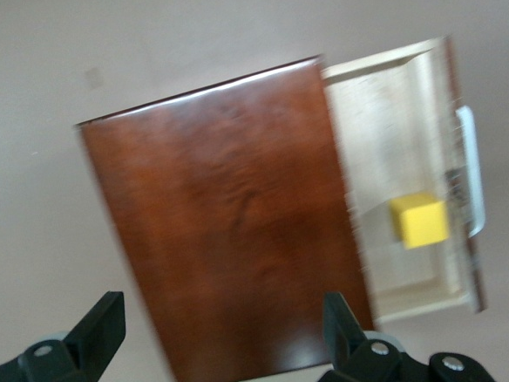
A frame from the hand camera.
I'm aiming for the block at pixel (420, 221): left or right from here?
right
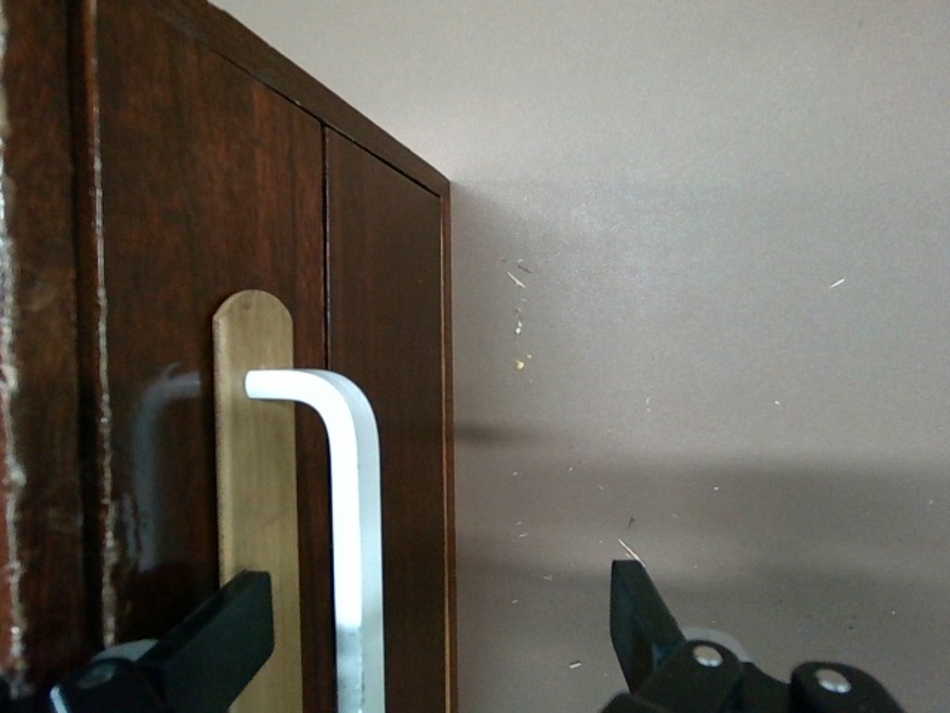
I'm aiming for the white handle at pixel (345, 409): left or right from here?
left
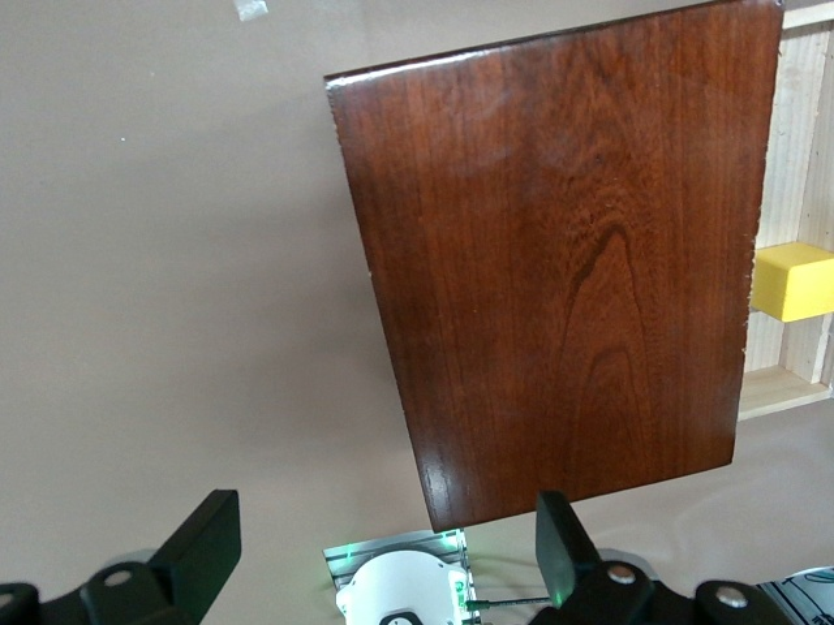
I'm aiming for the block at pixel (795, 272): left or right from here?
right
